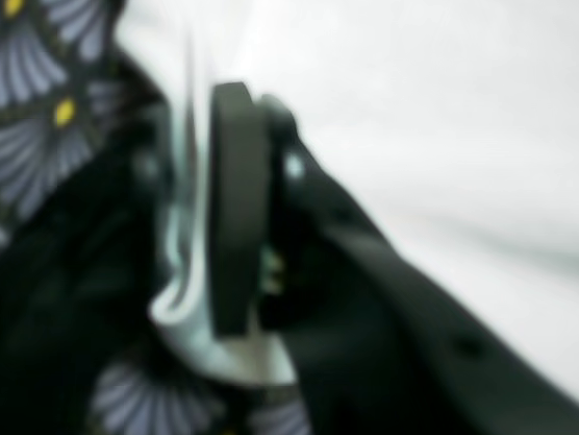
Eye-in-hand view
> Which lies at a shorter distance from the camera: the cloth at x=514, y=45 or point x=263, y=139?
point x=263, y=139
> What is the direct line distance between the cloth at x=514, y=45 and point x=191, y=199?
8.3 cm
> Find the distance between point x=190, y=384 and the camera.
12.7 cm
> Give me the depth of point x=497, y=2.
13.2 cm
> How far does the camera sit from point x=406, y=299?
7.4 cm
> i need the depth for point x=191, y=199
10.7 cm
